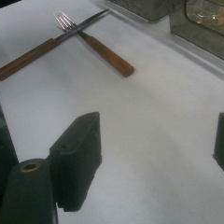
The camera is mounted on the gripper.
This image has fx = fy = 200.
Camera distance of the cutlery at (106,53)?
27.0 cm
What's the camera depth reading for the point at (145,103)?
21.3 cm
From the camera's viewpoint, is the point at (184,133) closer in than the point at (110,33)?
yes
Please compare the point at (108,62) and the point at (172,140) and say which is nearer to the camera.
the point at (172,140)
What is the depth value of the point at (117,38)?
30.0 cm
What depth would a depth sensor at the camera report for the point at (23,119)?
24.6 cm
